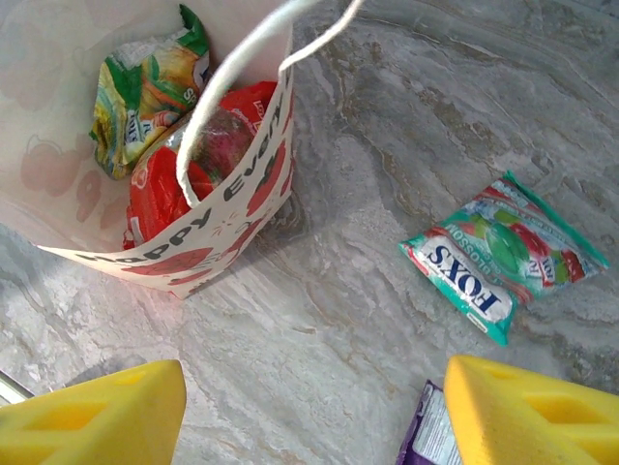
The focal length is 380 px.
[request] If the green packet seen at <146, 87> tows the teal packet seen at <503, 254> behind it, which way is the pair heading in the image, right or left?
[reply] left
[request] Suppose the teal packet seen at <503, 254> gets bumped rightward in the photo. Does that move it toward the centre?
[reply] no
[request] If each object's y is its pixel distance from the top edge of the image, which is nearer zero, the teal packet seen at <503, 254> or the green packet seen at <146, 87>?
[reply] the green packet
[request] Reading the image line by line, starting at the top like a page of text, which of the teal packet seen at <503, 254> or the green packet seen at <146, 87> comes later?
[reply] the teal packet
